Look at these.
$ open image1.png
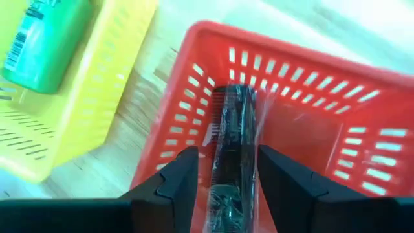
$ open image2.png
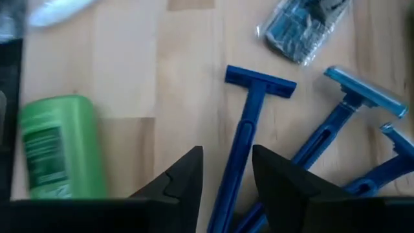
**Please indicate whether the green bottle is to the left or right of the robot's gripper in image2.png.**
Left

